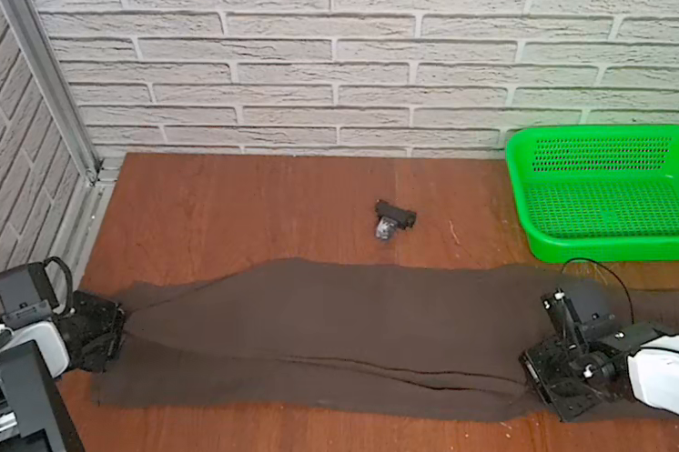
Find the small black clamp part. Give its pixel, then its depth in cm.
(389, 218), 113.9 cm
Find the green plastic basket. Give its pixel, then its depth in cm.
(657, 192), 121.9 cm
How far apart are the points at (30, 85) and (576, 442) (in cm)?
101.1
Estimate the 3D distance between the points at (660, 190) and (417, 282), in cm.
50.2
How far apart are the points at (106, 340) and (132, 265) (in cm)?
26.4
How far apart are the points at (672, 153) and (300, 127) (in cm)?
68.9
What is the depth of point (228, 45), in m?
1.085
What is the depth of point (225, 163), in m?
1.249
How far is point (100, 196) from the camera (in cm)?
121.0
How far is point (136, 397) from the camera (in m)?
0.929
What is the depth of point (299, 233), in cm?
114.3
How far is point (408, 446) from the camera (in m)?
0.904
